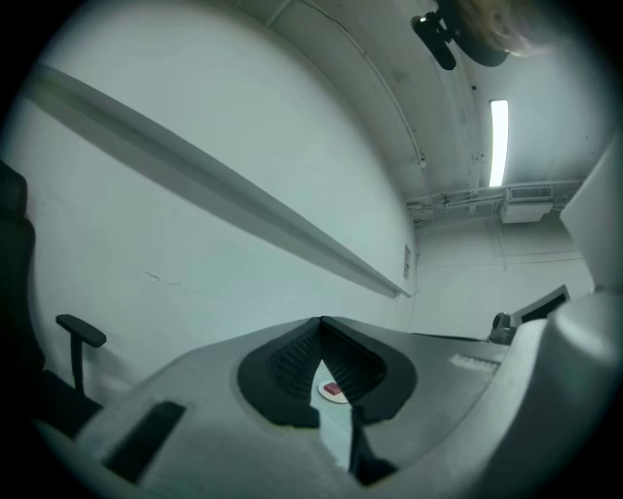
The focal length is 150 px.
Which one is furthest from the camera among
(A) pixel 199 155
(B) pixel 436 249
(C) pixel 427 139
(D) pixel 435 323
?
(B) pixel 436 249

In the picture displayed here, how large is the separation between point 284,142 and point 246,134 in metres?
0.213

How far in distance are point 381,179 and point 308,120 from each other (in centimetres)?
115.3

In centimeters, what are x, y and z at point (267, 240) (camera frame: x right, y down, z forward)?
(-25.7, -4.0, 78.3)

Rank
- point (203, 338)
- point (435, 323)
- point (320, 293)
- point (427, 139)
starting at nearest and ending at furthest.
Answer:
point (203, 338) → point (320, 293) → point (427, 139) → point (435, 323)

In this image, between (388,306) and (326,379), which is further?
(388,306)

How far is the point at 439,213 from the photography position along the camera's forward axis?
2383mm

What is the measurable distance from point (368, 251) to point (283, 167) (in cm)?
95.4

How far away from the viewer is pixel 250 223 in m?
0.725

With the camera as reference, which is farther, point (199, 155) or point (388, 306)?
point (388, 306)

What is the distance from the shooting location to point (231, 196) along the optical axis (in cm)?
65.6

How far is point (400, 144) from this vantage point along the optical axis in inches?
59.49

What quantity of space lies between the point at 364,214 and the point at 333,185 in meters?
0.437

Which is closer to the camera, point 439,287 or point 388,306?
point 388,306

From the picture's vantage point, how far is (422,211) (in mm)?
2464

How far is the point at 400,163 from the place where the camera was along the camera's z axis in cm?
176.3

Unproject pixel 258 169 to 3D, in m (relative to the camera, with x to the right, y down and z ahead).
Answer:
(-0.251, -0.354, 0.594)

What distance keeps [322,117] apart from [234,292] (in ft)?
4.386

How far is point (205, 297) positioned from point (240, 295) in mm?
164

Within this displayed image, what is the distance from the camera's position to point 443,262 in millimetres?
2364

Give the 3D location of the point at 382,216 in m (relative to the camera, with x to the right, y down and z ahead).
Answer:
(0.743, -0.336, 1.505)

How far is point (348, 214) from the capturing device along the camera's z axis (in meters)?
1.059

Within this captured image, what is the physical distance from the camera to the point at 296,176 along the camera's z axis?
2.435 ft
